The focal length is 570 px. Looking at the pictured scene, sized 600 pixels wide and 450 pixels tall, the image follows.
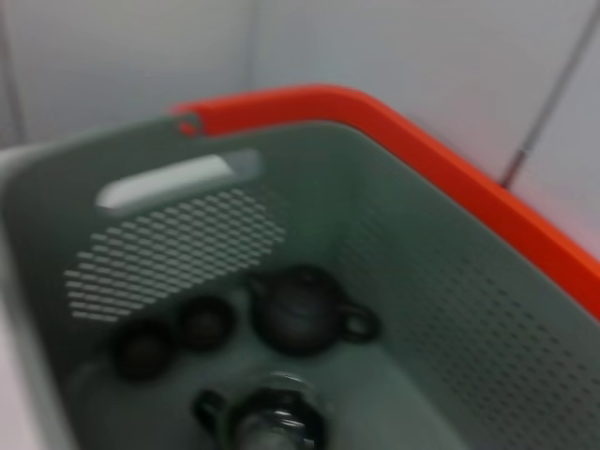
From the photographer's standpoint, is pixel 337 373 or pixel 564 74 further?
pixel 337 373

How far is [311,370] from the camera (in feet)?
1.475

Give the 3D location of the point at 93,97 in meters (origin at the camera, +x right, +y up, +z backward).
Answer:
(-0.254, 0.158, -0.686)

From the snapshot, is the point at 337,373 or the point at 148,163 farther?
the point at 337,373

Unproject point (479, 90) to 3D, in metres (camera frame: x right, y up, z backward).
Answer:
(0.117, 0.093, -0.385)

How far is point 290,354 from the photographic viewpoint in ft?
1.449

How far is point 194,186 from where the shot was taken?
0.399m

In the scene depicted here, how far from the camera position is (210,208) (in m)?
0.410

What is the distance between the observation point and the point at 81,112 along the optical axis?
69.2 cm

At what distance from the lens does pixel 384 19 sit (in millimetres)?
457

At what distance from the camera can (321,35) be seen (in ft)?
1.798

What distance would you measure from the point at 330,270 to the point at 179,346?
14.1 cm

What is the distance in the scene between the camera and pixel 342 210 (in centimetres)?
45.5

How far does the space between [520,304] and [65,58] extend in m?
0.546

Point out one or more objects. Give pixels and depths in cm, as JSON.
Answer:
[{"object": "teapot", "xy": [300, 310], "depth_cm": 43.5}]

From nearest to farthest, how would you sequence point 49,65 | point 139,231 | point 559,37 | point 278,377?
point 559,37
point 139,231
point 278,377
point 49,65

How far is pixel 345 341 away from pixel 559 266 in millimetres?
198

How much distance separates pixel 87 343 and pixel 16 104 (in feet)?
1.180
